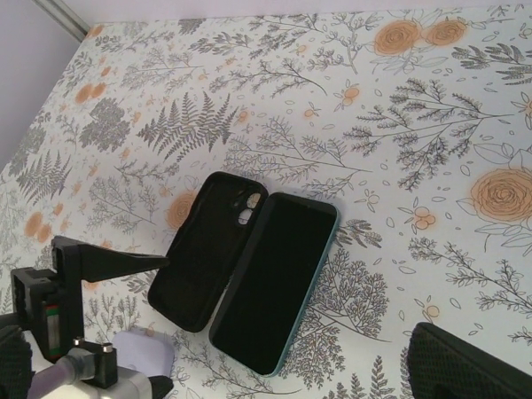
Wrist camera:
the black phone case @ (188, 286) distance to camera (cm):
36.5
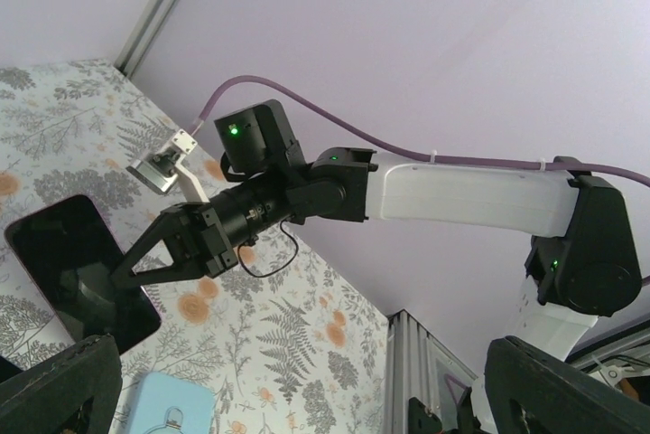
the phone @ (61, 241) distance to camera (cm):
32.7
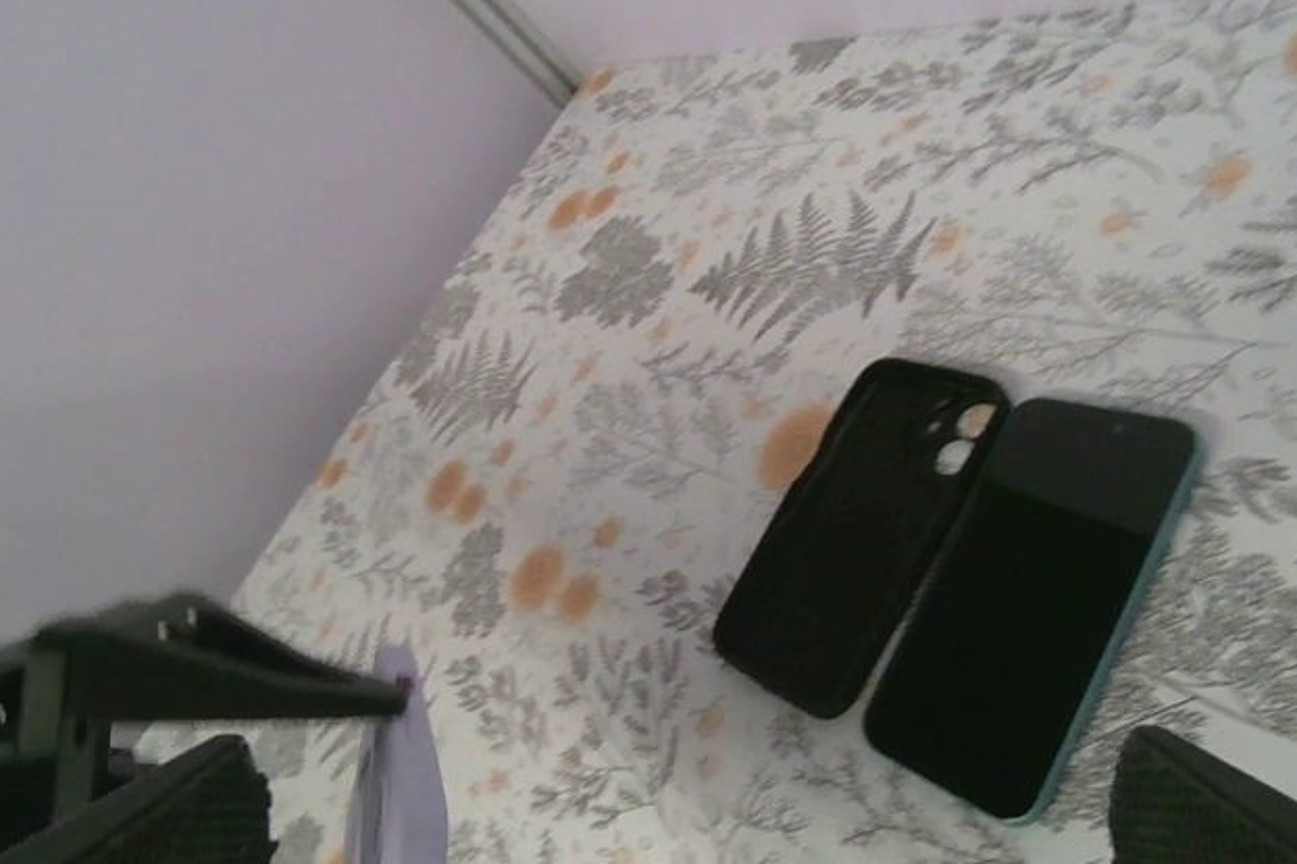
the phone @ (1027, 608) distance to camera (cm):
30.6
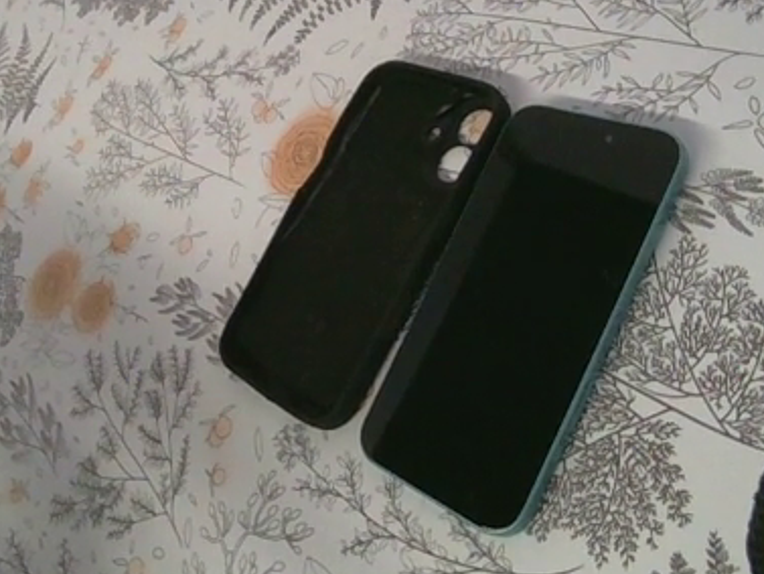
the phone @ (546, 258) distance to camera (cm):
30.4
